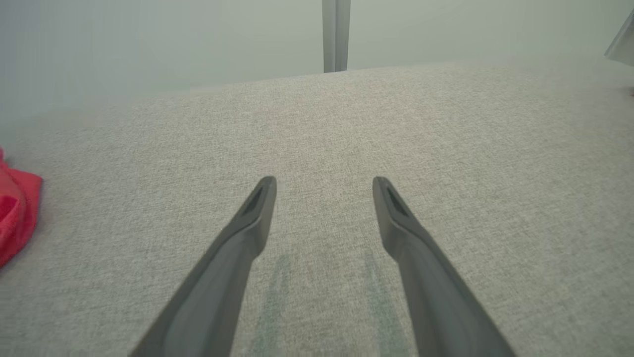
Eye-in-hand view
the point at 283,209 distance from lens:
159 mm
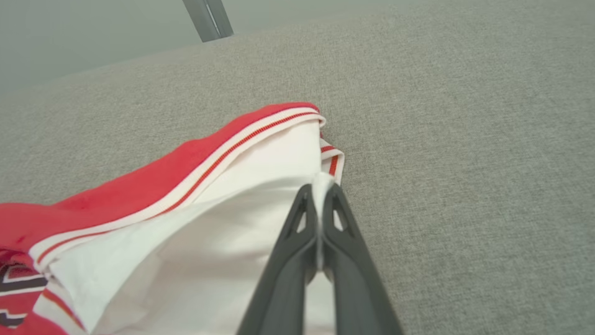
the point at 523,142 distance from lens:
174 mm
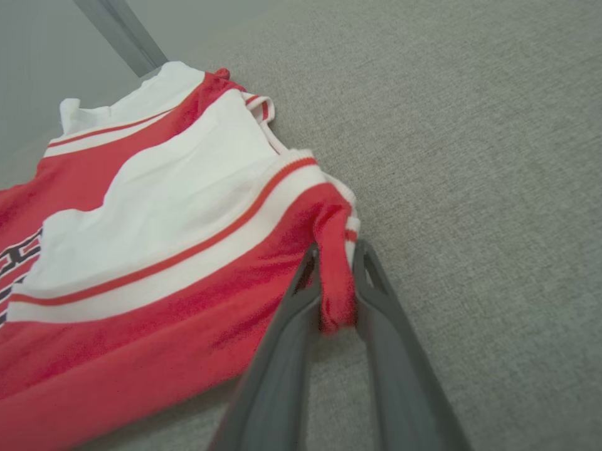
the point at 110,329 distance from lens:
124 mm
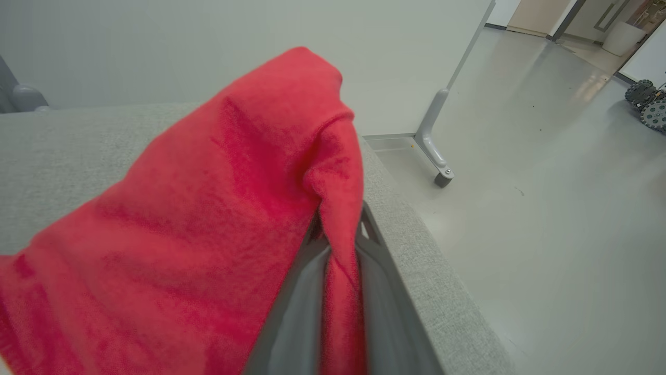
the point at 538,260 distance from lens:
664 mm
